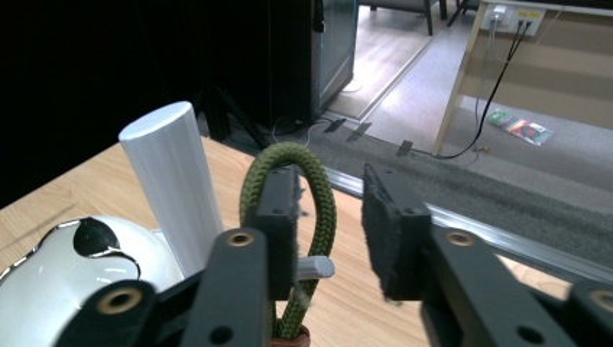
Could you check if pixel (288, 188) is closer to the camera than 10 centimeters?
Yes
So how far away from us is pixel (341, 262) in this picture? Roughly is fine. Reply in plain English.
Depth: 34 centimeters.
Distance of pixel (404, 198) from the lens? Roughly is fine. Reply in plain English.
The camera is 8 centimeters from pixel (404, 198).
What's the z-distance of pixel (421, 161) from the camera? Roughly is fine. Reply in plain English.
Depth: 145 centimeters.
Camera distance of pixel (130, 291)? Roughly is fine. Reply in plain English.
Its depth is about 6 centimeters.
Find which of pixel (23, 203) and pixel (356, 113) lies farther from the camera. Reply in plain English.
Pixel (356, 113), by depth.
